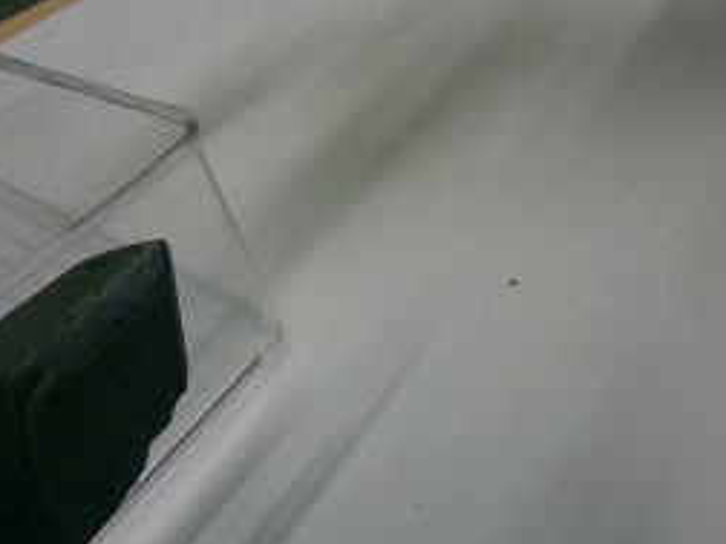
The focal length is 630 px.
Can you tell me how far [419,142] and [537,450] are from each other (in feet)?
0.48

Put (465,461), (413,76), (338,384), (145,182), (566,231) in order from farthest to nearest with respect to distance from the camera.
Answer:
1. (413,76)
2. (566,231)
3. (338,384)
4. (465,461)
5. (145,182)

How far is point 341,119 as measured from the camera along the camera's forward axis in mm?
287

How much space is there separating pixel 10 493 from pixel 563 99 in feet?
0.82

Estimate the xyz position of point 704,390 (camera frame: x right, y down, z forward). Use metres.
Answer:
(0.091, 0.032, 0.158)

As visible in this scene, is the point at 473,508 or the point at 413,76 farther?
the point at 413,76

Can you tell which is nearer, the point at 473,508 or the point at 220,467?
the point at 473,508

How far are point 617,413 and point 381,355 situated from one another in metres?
0.07

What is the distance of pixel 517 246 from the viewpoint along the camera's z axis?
21.0 cm

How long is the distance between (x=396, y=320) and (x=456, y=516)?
0.219ft

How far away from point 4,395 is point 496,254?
6.53 inches

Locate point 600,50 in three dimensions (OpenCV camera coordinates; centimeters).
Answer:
(11.1, -10.4, 28.7)

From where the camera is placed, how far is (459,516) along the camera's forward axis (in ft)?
0.49

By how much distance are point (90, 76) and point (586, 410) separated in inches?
12.95

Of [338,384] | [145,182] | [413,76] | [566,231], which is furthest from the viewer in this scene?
[413,76]

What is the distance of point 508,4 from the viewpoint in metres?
0.34

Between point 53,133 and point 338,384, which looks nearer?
point 338,384

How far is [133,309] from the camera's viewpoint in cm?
8.7

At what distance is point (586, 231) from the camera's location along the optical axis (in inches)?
8.17

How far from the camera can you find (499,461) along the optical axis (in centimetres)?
15.7

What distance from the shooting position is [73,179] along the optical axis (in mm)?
232

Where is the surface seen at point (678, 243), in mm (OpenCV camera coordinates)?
(103, -9, 196)

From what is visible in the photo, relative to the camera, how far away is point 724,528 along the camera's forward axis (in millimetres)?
134
